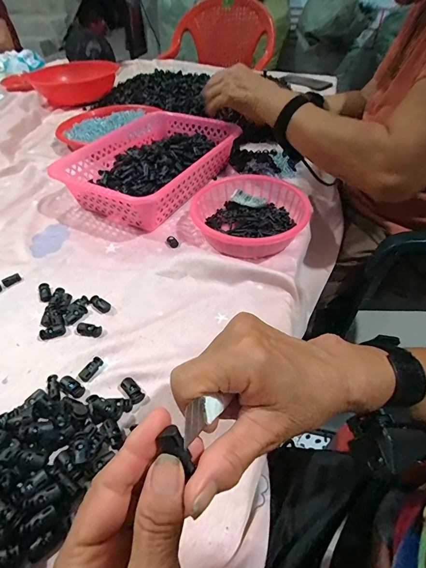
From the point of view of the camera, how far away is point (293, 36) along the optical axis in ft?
5.199

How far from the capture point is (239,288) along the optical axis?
1.423ft

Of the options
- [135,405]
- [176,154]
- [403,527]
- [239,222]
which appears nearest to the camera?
[403,527]

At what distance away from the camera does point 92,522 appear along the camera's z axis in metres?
0.156

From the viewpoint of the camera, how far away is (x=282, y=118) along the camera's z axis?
50.8 centimetres

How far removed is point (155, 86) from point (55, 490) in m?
0.885

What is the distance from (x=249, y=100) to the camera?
1.724 ft

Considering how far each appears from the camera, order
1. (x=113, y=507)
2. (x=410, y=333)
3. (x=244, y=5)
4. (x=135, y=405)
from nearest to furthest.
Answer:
(x=113, y=507) < (x=135, y=405) < (x=410, y=333) < (x=244, y=5)

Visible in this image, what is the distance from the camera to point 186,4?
151.5 centimetres

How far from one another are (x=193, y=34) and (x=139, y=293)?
1.216 m

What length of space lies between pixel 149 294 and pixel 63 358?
0.125 meters

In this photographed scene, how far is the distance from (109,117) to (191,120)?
0.237 m

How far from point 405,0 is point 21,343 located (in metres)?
0.716

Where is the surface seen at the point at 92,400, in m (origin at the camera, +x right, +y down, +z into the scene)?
(-0.119, 0.116, 0.330)

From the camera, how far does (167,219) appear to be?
536 mm

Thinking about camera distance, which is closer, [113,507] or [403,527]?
[113,507]

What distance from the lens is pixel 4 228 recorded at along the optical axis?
53.3 centimetres

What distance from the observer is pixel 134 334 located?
38.8 cm

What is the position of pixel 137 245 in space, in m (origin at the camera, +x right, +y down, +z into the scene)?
(-0.113, -0.057, 0.497)

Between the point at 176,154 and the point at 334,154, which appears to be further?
the point at 176,154

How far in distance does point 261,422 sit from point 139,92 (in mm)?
886

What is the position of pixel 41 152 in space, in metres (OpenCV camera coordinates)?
(-0.358, -0.274, 0.695)

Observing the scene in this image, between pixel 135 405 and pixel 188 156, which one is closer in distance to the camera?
pixel 135 405
